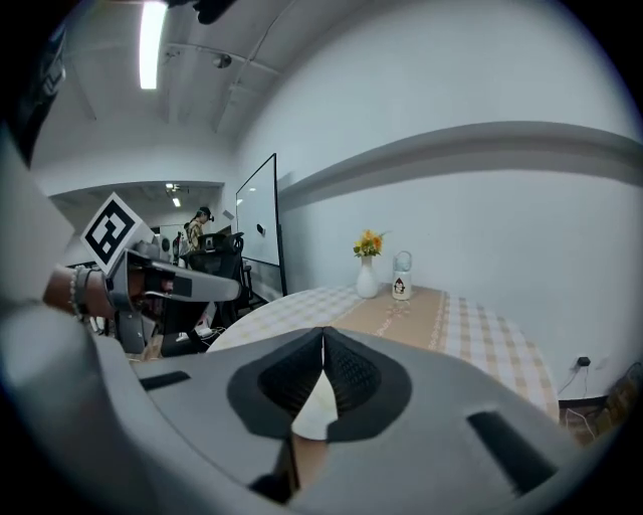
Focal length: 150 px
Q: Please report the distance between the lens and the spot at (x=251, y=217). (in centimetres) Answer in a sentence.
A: The depth of the spot at (x=251, y=217) is 155.7 centimetres.
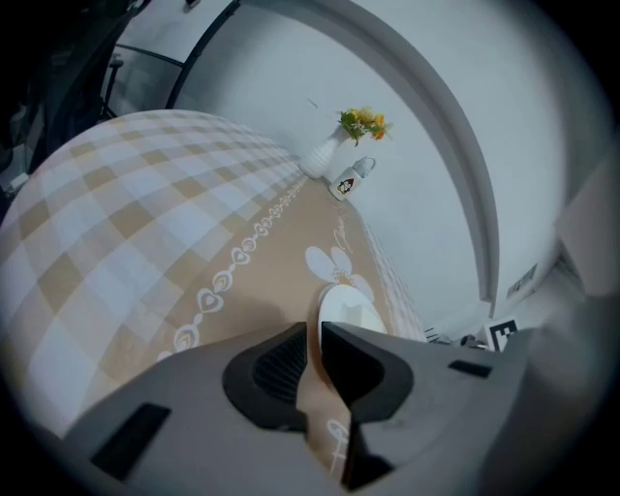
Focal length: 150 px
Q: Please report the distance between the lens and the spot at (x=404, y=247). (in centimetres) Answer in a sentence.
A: The depth of the spot at (x=404, y=247) is 88.4 centimetres.
